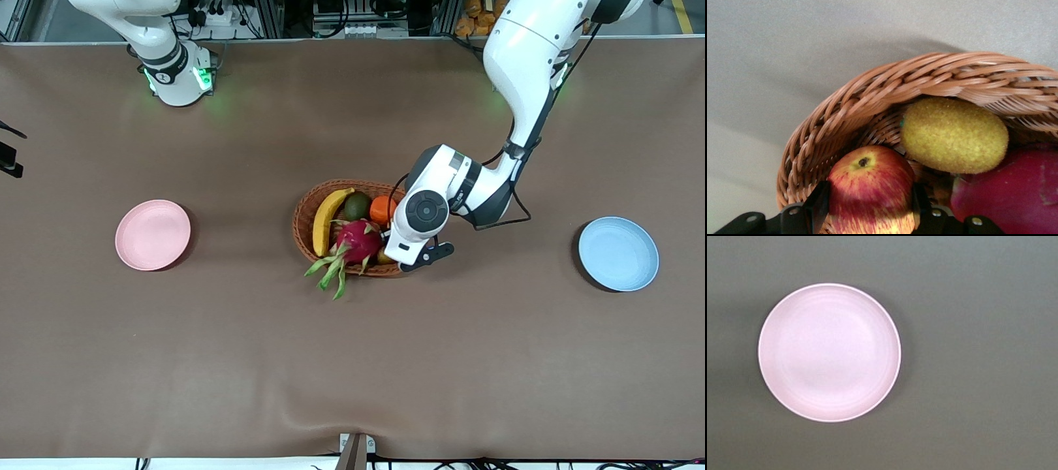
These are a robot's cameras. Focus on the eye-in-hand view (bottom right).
Judging by the image, how wide do you think the pink plate at pixel 829,354 is? -> 19.9 cm.
how far away is the pink plate at pixel 829,354 from the camera in this shot -> 59.3 cm.
